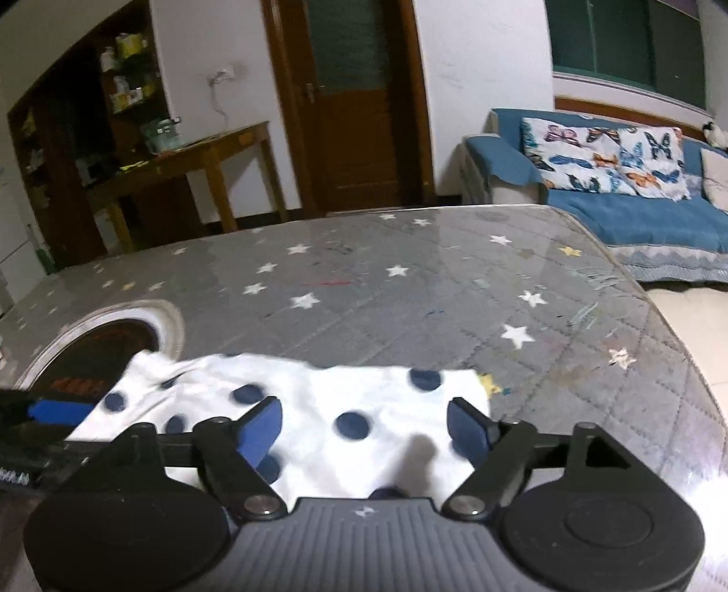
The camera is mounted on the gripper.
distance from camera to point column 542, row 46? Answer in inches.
56.9 in
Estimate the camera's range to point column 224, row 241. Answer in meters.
0.525 m
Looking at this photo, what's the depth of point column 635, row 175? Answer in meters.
1.432 m
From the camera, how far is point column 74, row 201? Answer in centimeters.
249.3 cm
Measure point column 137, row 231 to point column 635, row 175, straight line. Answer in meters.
3.868 m
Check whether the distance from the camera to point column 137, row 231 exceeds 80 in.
Yes
